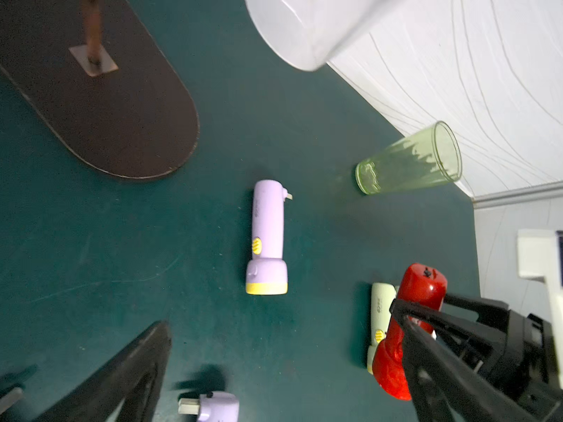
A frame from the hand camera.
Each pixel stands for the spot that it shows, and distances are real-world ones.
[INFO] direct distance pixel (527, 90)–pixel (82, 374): 0.716 m
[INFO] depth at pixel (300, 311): 0.311 m
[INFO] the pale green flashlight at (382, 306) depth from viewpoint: 0.363 m
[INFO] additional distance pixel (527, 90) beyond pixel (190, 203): 0.153 m
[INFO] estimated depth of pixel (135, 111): 0.222 m
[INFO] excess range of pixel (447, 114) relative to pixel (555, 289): 0.357 m
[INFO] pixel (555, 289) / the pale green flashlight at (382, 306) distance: 0.246 m
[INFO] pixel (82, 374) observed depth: 0.192 m
